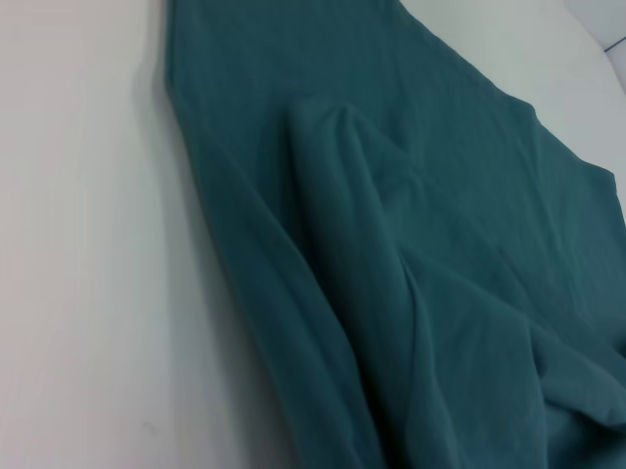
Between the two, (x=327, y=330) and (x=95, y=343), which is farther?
(x=327, y=330)

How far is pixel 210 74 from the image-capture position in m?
0.268

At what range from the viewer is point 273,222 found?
0.799 ft

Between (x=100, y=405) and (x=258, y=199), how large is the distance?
0.344ft

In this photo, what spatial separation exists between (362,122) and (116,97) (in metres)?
0.154

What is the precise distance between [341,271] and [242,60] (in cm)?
11.8

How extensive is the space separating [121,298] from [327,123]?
0.504 feet

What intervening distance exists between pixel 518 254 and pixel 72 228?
1.034 ft

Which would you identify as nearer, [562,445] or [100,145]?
[100,145]

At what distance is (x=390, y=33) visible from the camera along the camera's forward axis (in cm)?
43.1

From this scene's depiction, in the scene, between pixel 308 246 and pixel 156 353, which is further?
pixel 308 246

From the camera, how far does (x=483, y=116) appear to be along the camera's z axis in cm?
48.7

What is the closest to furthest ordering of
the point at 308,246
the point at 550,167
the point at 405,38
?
1. the point at 308,246
2. the point at 405,38
3. the point at 550,167

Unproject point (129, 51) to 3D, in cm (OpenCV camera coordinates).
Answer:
(-7.1, -7.6, 24.2)

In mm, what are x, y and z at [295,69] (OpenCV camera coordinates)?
(-6, -91, 320)

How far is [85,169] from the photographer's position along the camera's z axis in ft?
0.662

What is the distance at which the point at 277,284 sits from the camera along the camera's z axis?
230 millimetres

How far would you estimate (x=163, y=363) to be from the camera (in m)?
0.190

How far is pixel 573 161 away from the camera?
596mm

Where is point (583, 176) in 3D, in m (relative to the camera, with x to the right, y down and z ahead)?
(0.275, -0.062, 0.599)

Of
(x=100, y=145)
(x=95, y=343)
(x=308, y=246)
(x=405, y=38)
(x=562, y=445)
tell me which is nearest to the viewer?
(x=95, y=343)

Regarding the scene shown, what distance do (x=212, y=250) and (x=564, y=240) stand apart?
35.8cm

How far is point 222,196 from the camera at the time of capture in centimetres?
22.9
